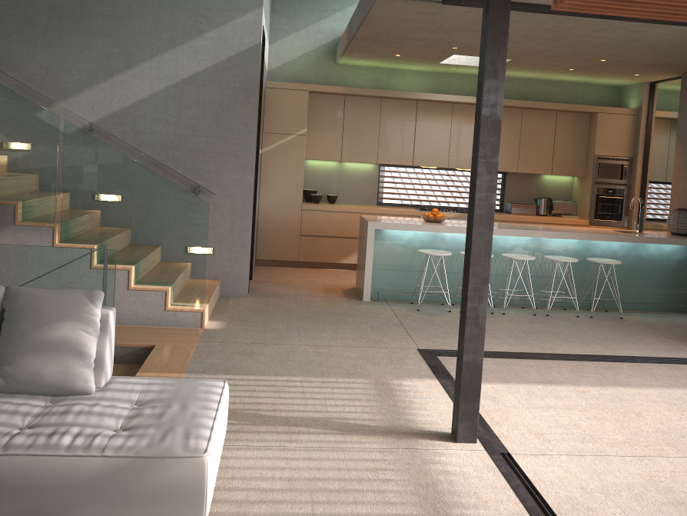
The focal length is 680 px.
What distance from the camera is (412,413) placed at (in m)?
4.41

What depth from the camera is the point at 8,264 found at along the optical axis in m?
3.91

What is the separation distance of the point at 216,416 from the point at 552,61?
677 centimetres

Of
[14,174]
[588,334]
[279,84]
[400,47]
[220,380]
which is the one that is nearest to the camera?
[220,380]

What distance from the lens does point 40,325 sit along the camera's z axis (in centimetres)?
327

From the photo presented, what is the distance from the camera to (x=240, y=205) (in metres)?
7.39

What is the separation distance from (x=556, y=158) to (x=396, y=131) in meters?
2.44

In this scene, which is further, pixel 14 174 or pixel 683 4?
pixel 14 174

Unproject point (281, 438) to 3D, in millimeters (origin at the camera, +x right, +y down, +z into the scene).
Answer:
(-346, 1007, 3913)

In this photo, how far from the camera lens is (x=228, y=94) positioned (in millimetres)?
7196

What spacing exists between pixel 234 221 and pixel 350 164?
3122 millimetres

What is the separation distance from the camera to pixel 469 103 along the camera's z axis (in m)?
9.62

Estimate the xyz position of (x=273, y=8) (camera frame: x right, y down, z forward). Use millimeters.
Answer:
(-1025, -3625, 9625)

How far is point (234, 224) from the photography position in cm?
741

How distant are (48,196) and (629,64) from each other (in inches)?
264

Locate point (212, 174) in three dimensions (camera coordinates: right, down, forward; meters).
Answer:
(-1.42, -0.91, 7.31)

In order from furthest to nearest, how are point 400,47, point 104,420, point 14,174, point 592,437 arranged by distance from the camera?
point 400,47
point 14,174
point 592,437
point 104,420

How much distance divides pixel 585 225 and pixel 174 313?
6.38 m

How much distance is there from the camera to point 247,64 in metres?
7.16

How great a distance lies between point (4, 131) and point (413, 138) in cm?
557

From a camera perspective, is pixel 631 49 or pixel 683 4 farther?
pixel 631 49

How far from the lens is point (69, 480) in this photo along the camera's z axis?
8.85 ft

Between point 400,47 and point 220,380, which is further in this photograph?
point 400,47
